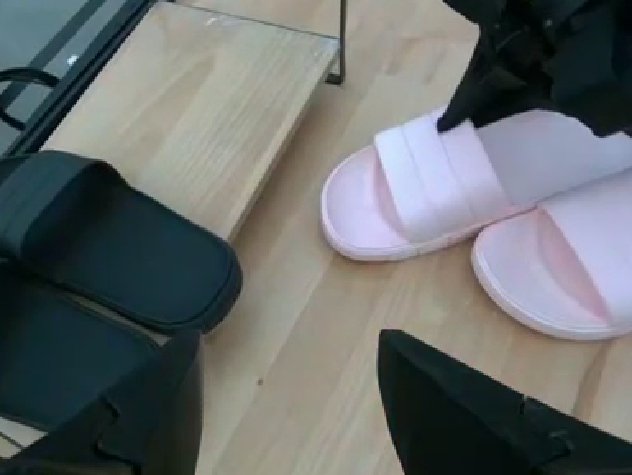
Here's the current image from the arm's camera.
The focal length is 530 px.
- Give the pixel coordinates of the shelf board.
- (189,102)
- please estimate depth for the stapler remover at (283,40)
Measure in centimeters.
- No stapler remover in view
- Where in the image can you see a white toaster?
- Can't see any white toaster
